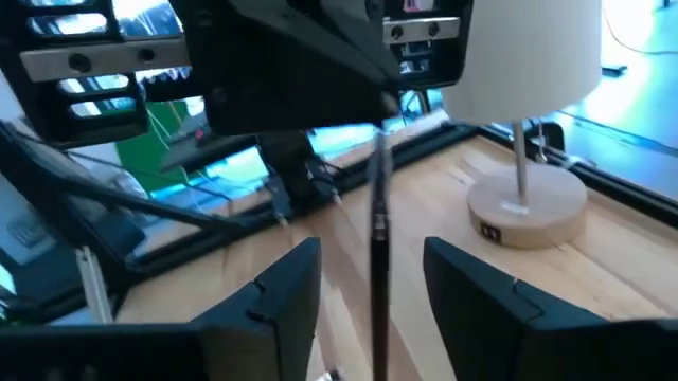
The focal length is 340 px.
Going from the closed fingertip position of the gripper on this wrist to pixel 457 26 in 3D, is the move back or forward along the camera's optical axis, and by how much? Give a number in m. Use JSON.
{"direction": "forward", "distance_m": 0.055}

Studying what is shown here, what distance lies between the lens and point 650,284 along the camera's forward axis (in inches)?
13.02

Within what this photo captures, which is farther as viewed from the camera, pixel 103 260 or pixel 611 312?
pixel 103 260

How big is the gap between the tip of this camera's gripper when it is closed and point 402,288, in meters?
0.337

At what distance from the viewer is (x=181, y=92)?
0.135 meters

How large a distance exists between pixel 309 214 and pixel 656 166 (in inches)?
73.58

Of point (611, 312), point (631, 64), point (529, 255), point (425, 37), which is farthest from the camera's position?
point (631, 64)

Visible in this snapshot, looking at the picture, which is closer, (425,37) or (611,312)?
(425,37)

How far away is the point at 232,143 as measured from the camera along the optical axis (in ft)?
3.320

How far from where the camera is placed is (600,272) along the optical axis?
357 mm

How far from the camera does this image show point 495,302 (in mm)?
66

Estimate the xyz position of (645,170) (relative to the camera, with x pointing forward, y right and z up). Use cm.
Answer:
(164.8, 145.6, 10.0)

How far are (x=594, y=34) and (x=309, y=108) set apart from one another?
33.0cm

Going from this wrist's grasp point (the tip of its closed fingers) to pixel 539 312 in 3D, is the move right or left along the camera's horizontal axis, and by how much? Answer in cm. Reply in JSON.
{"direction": "right", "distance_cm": 2.5}

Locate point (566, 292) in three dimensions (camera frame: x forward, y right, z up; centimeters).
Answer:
(35.1, 22.8, -10.4)

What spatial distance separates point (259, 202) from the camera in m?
0.710

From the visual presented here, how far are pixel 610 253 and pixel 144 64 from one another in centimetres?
45.4

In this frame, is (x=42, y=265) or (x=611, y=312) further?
(x=42, y=265)

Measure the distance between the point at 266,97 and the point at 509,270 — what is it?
376 mm

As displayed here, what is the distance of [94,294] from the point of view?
1.826ft

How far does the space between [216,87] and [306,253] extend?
6.9cm

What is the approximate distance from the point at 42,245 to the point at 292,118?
2.158 metres

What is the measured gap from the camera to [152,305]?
0.560 m

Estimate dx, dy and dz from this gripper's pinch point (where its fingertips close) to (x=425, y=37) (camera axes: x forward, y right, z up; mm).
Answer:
(51, 27, 90)

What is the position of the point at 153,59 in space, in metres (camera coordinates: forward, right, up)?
(0.121, -0.068, 0.047)

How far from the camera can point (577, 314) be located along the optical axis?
0.062m

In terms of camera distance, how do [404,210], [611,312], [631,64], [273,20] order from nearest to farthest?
[273,20]
[611,312]
[404,210]
[631,64]
